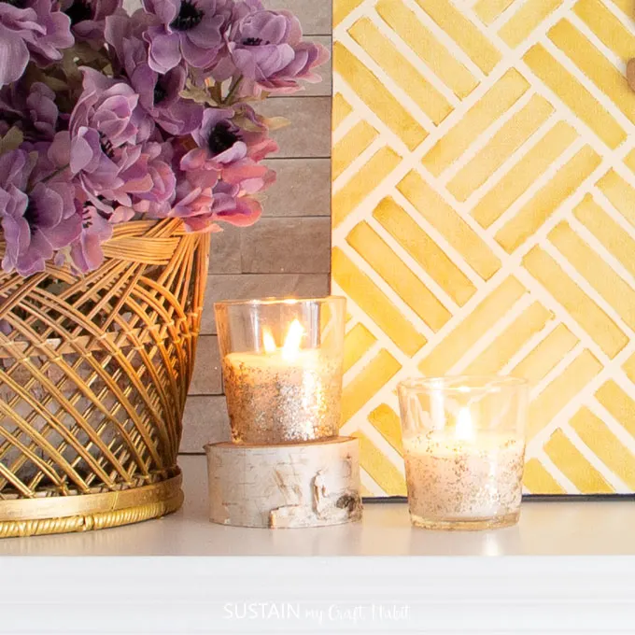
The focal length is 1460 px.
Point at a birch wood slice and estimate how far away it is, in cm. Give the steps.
Pixel: (284, 484)
Edges: (209, 486), (359, 482)
Size in pixels = √((359 − 209)² + (486 − 482)²) = 150 px
Physical size ≈ 7.0 cm
Distance from the camera = focal length × physical size ÷ size in pixels = 1460 × 7.0 ÷ 150 = 68.1 cm
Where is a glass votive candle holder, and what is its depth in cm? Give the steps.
Pixel: (463, 449)
Edges: (463, 376), (465, 528)
Size in pixels = √((465 − 463)² + (528 − 376)²) = 152 px
Physical size ≈ 7.0 cm
Distance from the camera = focal length × physical size ÷ size in pixels = 1460 × 7.0 ÷ 152 = 67.2 cm
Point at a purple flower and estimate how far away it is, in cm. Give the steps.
Pixel: (106, 139)
Edges: (101, 74), (103, 206)
Size in pixels = √((103 − 101)² + (206 − 74)²) = 132 px
Physical size ≈ 5.6 cm
Distance from the camera = focal length × physical size ÷ size in pixels = 1460 × 5.6 ÷ 132 = 61.9 cm
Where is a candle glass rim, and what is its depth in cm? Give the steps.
Pixel: (278, 301)
Edges: (214, 303), (345, 299)
Size in pixels = √((345 − 214)² + (303 − 299)²) = 131 px
Physical size ≈ 6.3 cm
Distance from the camera = focal length × physical size ÷ size in pixels = 1460 × 6.3 ÷ 131 = 70.2 cm
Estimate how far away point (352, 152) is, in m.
0.758
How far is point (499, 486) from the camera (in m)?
0.668
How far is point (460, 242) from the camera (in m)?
0.751
